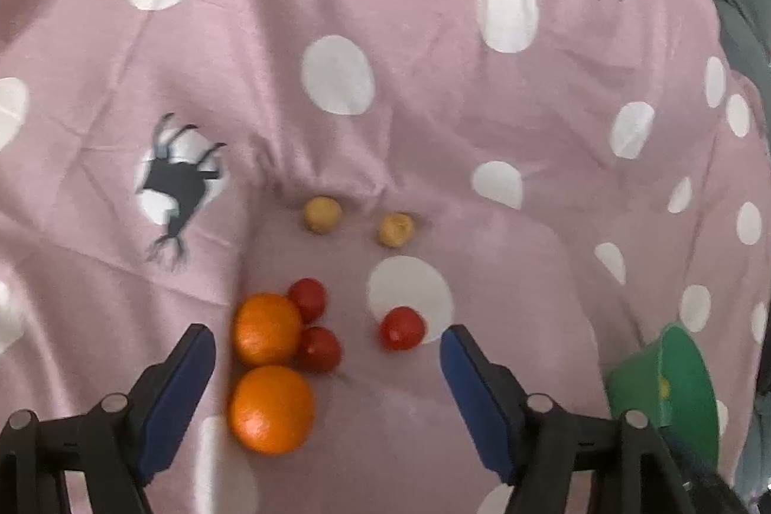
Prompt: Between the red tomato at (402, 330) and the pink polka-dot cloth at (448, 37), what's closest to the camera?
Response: the red tomato

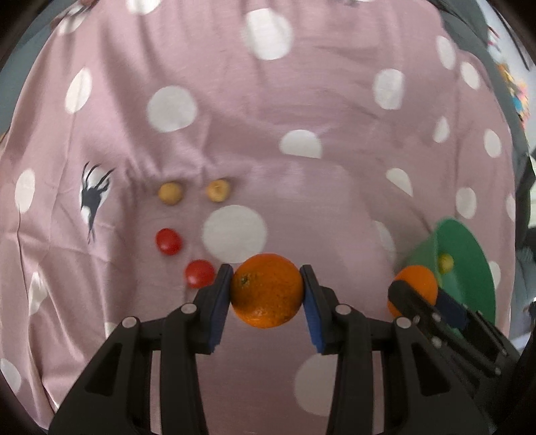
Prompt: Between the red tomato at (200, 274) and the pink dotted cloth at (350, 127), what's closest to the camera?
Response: the red tomato

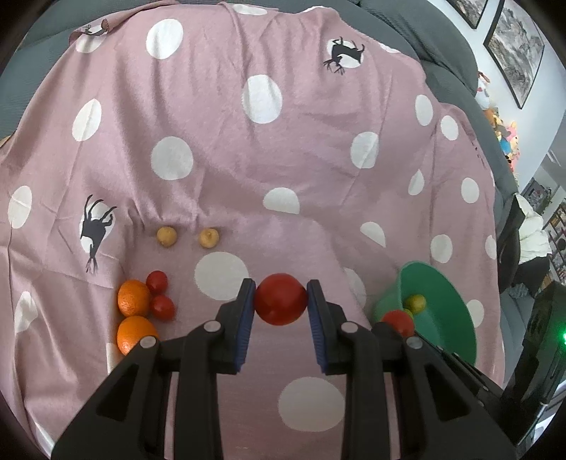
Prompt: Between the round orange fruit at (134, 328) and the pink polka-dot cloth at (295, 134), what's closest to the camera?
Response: the round orange fruit

